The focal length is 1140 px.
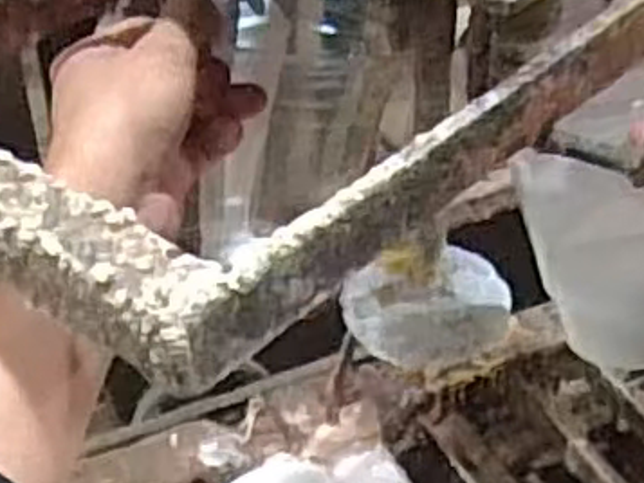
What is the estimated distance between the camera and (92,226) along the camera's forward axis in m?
0.29

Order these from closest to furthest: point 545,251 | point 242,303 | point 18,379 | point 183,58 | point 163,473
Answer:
point 242,303 → point 18,379 → point 183,58 → point 545,251 → point 163,473

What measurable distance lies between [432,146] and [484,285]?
0.25 metres

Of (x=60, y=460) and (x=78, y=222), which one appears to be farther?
(x=60, y=460)

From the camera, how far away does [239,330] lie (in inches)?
11.05

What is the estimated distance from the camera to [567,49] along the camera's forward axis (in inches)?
14.01

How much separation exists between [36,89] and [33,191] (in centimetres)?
14.7

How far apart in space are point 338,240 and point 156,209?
13.2cm

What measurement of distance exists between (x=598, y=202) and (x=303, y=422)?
44.2cm

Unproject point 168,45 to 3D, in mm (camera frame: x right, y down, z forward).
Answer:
(-58, -73, 434)

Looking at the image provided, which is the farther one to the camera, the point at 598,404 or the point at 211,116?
the point at 598,404

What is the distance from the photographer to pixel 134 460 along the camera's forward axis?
2.685 ft

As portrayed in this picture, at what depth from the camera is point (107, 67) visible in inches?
16.76

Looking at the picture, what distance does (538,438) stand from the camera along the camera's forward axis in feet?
2.81

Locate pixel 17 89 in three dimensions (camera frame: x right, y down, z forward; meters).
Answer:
(-0.116, -0.058, 0.436)

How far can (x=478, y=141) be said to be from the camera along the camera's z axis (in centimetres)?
33.5

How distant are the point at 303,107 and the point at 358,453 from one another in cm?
35.9

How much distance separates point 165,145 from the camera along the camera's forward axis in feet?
1.37

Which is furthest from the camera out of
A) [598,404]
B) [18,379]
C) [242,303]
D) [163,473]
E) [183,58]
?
[598,404]

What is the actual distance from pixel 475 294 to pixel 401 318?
4.0 cm

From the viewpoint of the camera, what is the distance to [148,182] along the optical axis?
0.41 metres

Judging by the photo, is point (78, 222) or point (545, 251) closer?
point (78, 222)

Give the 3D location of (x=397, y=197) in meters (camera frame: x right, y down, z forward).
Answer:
(0.020, -0.012, 0.314)
